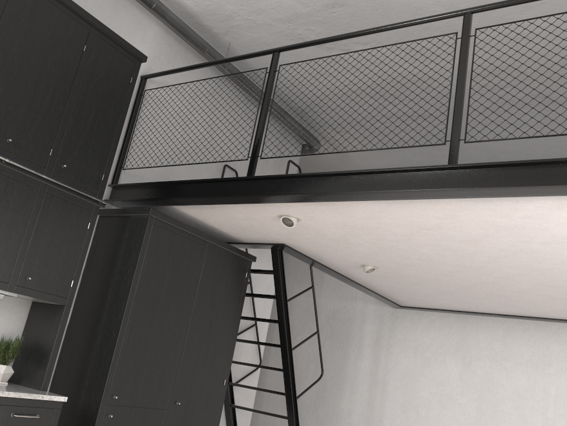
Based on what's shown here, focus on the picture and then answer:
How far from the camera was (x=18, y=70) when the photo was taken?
12.5ft

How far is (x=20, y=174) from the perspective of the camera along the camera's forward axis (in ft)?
12.5

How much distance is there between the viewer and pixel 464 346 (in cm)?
688

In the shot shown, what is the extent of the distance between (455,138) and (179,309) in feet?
8.62

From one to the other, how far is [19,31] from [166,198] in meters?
1.49

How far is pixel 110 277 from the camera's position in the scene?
4.45 metres

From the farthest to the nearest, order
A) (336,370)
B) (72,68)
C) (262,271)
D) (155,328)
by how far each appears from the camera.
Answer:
(336,370), (262,271), (155,328), (72,68)

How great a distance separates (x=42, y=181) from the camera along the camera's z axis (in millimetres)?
3918

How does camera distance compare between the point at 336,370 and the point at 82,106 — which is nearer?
the point at 82,106

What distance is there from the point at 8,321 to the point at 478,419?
509 centimetres

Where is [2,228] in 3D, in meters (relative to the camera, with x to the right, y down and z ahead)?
(-1.79, 0.10, 3.70)

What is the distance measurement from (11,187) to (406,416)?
5311 mm

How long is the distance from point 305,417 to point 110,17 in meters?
5.52

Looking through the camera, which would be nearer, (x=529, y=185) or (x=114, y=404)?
(x=529, y=185)

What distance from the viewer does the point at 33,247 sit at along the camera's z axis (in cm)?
387

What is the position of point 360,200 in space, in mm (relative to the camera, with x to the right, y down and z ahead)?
(487, -81, 3593)

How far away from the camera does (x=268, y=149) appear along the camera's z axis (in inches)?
266

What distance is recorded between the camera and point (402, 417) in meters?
7.01

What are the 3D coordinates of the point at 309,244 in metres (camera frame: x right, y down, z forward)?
(0.23, 0.27, 5.01)

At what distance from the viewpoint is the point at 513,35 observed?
16.0 feet

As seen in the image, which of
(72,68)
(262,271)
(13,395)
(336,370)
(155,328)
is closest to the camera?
(13,395)

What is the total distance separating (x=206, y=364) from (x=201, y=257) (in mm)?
927

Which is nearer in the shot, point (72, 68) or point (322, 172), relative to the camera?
point (322, 172)
